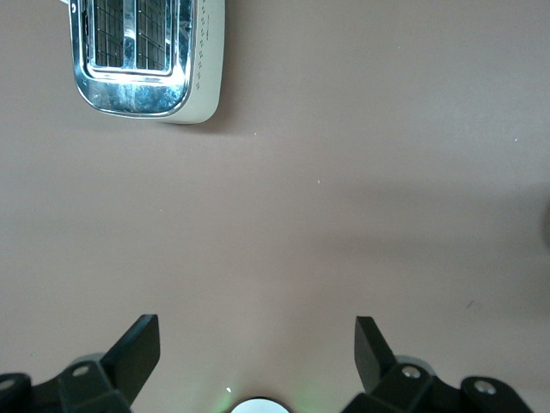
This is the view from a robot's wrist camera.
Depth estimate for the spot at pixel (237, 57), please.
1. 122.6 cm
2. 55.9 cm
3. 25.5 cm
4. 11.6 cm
2

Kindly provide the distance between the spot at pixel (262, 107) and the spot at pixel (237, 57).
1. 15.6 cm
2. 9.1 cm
2

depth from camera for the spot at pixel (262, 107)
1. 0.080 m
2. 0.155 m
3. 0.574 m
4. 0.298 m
3

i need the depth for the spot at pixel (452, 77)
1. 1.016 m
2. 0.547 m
2

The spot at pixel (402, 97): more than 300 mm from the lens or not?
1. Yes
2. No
1

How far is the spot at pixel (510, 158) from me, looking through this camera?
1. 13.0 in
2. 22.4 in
2

